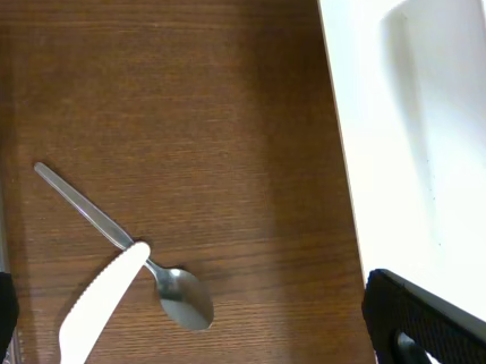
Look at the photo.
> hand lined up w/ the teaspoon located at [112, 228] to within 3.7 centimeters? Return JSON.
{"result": false}
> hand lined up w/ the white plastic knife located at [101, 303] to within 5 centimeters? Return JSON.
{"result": false}
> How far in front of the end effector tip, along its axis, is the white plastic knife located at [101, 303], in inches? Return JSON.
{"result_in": 3.5}
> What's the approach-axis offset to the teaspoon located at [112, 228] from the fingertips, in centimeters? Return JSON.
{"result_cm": 11.3}
